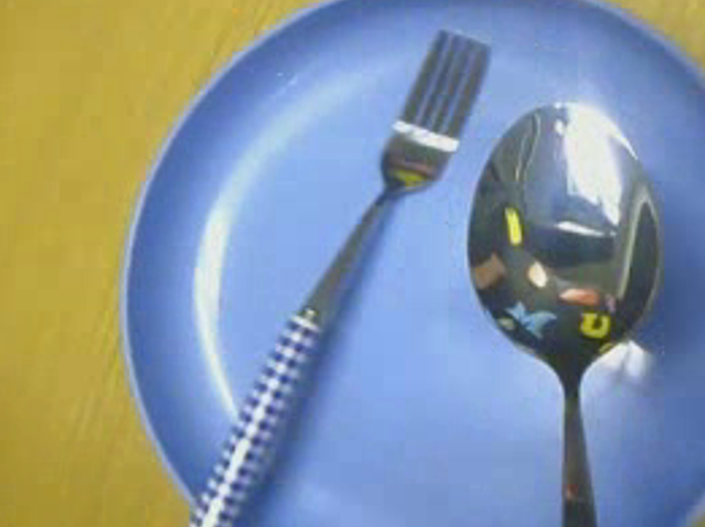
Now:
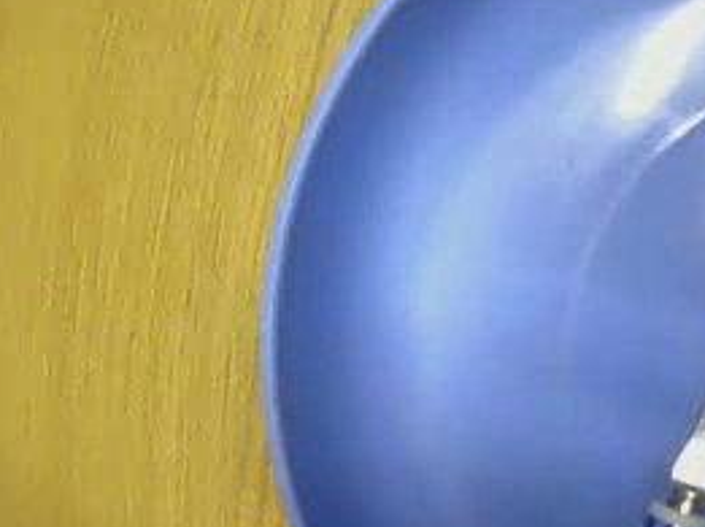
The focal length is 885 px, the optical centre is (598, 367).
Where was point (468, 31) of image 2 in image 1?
[251, 96]
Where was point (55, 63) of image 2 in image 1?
[45, 78]
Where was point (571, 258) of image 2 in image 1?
[281, 214]
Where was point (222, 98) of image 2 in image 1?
[137, 116]
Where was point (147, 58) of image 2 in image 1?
[101, 86]
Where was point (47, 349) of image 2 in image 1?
out of view
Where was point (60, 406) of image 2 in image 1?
out of view
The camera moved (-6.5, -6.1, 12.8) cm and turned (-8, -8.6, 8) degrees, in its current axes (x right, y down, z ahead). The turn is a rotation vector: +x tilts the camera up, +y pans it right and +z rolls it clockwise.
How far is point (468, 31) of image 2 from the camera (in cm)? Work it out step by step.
Same point in image 1: (251, 96)
Lens distortion: too large to triangulate
Depth ≈ 11.7 cm
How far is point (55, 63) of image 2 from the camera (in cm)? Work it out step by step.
Same point in image 1: (45, 78)
Lens distortion: too large to triangulate
Depth ≈ 17.8 cm
